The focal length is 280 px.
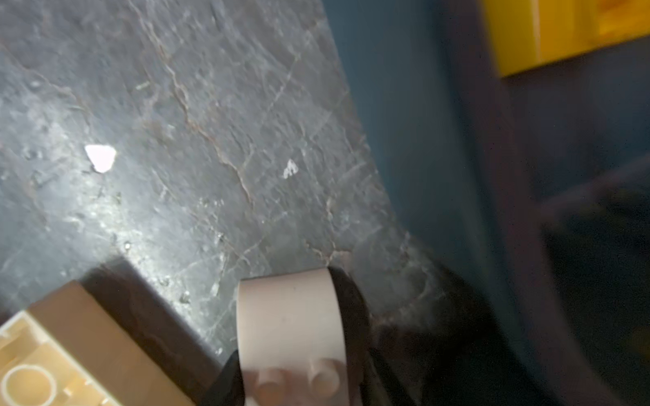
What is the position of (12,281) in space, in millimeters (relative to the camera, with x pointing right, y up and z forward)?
(-101, -24, 80)

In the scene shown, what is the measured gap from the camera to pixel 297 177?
3.71 inches

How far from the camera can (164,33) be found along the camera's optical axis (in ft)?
0.265

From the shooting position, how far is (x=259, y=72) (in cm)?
8.8

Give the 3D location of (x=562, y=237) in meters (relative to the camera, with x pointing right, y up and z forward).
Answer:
(0.082, -0.011, 0.104)

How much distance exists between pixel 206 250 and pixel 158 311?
27 millimetres

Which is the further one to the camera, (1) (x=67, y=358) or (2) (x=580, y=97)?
(2) (x=580, y=97)

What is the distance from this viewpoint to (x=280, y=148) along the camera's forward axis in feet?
0.302

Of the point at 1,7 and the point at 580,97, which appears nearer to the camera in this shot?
the point at 1,7

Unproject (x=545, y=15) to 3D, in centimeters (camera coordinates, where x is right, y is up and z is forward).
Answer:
(5.6, 4.5, 7.8)

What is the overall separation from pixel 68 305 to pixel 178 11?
87 mm

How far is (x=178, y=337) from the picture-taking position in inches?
3.65

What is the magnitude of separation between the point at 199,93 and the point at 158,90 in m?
0.012

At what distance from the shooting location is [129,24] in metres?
0.078

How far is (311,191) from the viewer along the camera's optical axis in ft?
0.315

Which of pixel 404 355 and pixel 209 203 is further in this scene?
pixel 404 355

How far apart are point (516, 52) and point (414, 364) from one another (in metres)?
0.106

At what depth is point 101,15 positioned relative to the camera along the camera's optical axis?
0.252 ft

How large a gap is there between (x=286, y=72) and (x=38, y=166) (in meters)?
0.082

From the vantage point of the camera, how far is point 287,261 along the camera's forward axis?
0.319 ft

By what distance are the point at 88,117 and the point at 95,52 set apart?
18 mm
